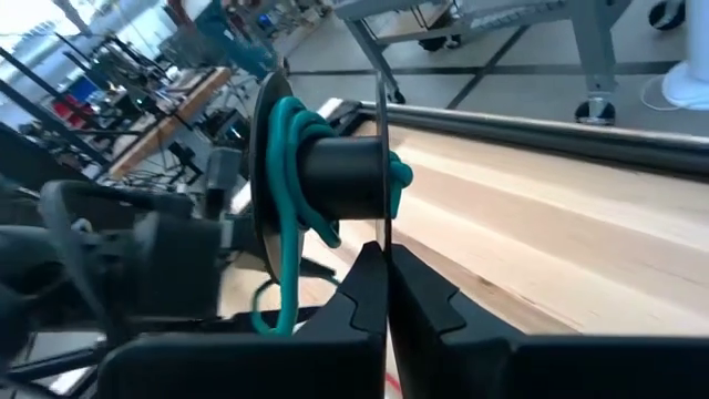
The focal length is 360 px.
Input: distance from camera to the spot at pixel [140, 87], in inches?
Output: 78.2
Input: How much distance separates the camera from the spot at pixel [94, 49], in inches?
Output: 133.6
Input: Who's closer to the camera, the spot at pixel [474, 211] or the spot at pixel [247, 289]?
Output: spot at pixel [474, 211]
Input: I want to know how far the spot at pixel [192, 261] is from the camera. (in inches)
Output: 6.7
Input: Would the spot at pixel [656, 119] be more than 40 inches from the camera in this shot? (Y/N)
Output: Y.
